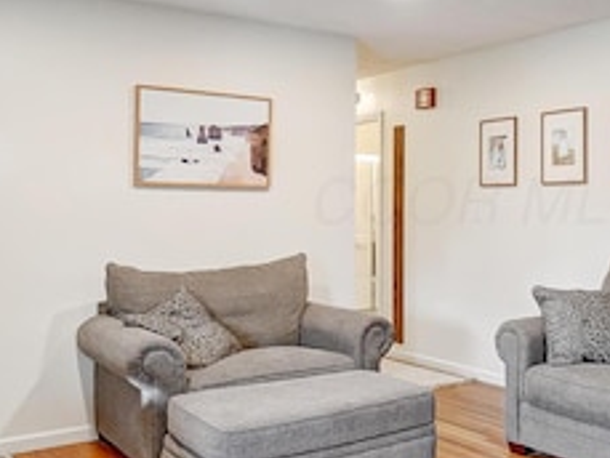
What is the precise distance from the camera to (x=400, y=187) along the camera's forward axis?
264 inches

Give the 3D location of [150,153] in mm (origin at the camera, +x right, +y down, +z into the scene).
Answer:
(-862, -457, 4969)

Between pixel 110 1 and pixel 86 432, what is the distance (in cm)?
247

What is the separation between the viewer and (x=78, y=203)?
481cm

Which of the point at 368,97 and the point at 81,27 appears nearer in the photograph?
the point at 81,27

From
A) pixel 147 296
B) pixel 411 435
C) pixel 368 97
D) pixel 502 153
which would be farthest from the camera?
pixel 368 97

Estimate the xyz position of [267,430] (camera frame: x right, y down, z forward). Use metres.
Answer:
(-0.12, 0.82, 3.35)

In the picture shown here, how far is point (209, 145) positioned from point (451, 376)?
2511 mm

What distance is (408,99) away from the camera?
6.60 m

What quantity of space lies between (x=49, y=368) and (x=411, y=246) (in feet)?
9.67

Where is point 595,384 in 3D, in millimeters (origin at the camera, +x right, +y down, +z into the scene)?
(1371, 743, 3527)

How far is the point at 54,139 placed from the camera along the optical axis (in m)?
4.75

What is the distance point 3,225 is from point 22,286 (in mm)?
343

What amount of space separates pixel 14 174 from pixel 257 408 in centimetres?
207

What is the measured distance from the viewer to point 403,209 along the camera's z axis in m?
6.67

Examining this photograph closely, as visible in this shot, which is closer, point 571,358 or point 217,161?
point 571,358

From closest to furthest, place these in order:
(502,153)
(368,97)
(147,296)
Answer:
(147,296) < (502,153) < (368,97)

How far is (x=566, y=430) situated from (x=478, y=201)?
2.41 metres

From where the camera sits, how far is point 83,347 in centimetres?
445

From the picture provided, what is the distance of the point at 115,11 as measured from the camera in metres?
4.89

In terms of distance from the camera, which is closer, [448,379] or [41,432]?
[41,432]

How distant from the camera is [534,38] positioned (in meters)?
5.29

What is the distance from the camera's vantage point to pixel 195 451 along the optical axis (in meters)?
3.49
